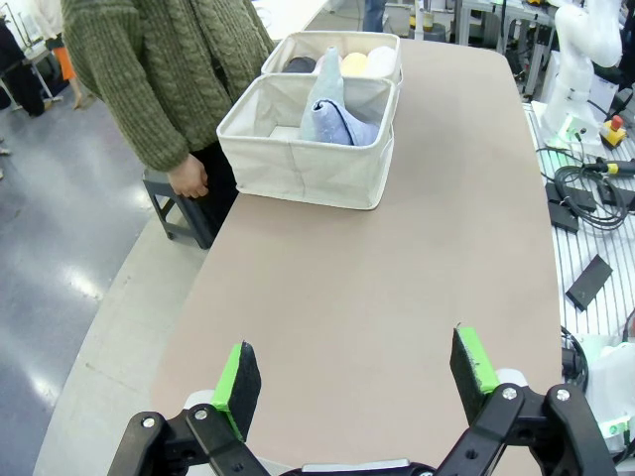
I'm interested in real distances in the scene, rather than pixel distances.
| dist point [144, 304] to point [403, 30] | 3.28m |
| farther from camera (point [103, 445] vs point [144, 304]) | point [144, 304] |
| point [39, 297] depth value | 1.68m |
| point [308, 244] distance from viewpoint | 0.60m |
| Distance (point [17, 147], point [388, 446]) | 4.32m |
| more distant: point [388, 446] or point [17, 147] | point [17, 147] |
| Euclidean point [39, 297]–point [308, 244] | 1.98m |
